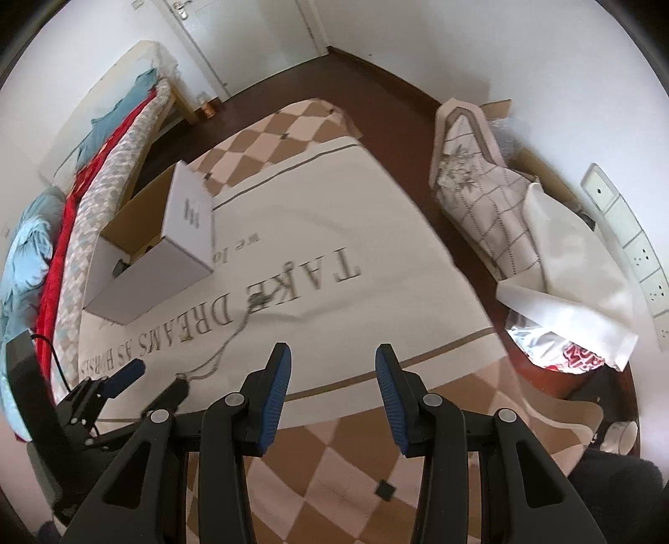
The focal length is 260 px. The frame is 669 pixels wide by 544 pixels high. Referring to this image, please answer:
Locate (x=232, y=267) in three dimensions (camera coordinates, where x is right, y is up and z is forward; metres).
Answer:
(-0.095, 0.017, 0.234)

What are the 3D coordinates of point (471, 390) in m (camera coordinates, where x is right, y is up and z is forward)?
(0.091, -0.069, 0.141)

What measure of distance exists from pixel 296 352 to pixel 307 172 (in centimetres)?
18.3

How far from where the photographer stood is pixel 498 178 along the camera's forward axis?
1.564 ft

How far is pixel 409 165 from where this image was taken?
0.804 meters

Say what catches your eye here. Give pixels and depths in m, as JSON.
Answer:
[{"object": "box", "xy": [190, 234], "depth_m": 0.215}]

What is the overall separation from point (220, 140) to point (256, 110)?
0.306m

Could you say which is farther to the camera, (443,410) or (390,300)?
(390,300)

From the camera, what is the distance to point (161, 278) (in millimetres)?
215

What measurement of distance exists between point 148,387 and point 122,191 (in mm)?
759

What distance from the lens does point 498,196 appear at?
438 mm

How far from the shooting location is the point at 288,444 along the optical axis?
0.160m

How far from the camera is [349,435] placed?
0.153 metres

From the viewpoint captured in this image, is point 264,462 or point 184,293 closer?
point 264,462

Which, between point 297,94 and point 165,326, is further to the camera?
point 297,94

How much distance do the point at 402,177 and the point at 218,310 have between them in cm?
77.0

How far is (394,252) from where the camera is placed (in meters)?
0.194

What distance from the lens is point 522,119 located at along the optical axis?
0.432m
